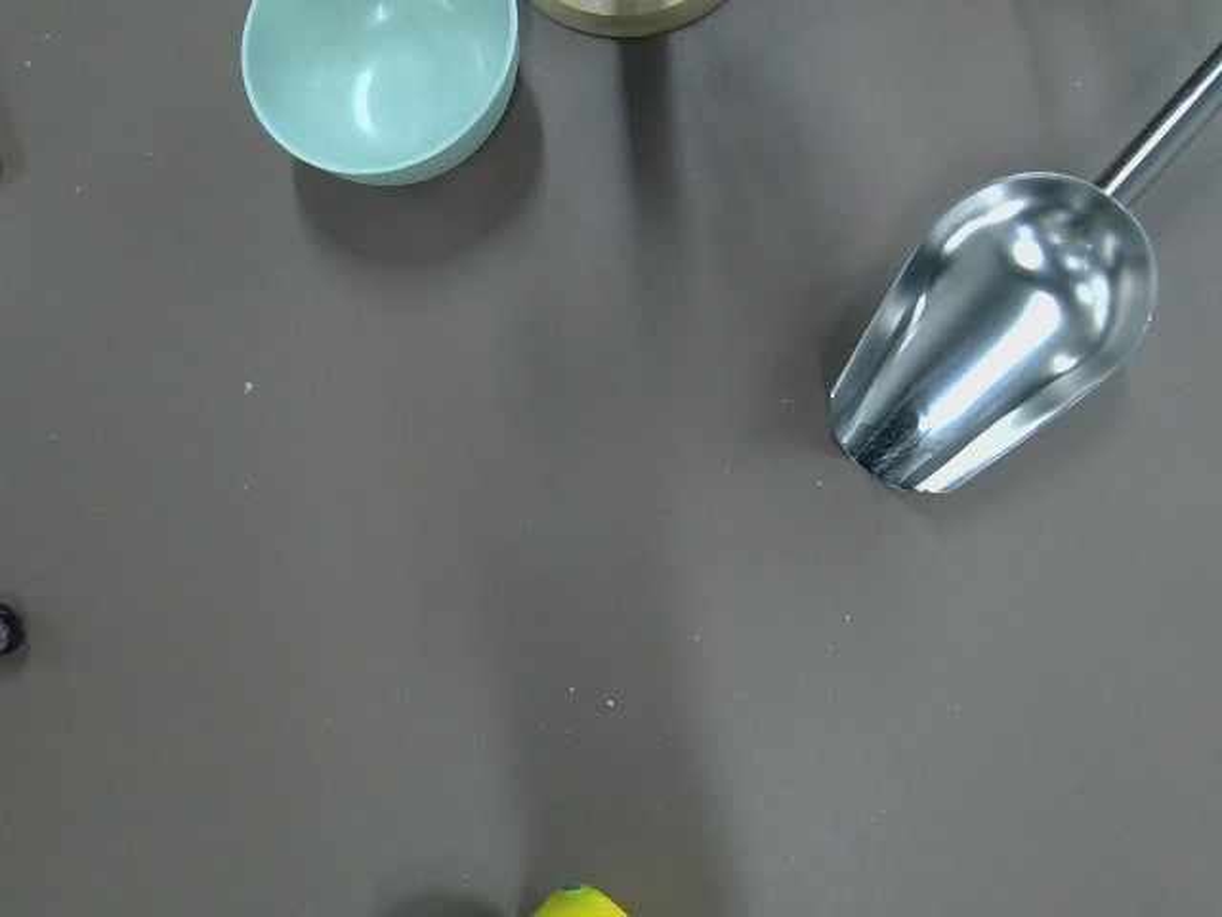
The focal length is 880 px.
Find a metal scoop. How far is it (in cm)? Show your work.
Position in the image: (993, 335)
Endpoints: (984, 186), (1120, 363)
Span in the image = √((1120 - 984)² + (363 - 186)²) = 223 px
True span ≈ 9.5 cm
Distance from the camera = focal length × true span / span in the image = 880 × 9.5 / 223 = 37.5 cm
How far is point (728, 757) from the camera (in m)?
0.409
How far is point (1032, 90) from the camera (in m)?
0.421
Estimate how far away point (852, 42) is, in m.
0.435
